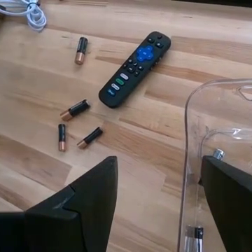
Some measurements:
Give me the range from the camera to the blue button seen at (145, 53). 34.6 centimetres
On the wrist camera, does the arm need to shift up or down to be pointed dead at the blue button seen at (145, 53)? up
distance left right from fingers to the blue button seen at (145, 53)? left by 0.5 centimetres
